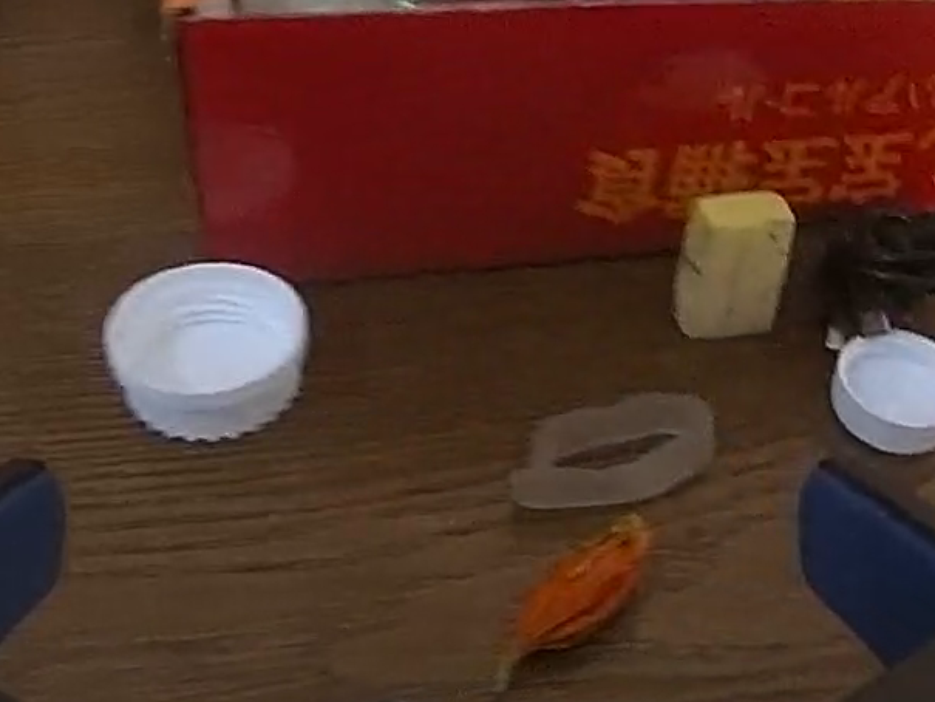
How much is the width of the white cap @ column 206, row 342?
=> 4.1 centimetres
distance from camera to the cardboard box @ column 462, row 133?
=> 25.0 centimetres
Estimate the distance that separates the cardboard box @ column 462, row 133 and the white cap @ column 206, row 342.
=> 7.1 centimetres
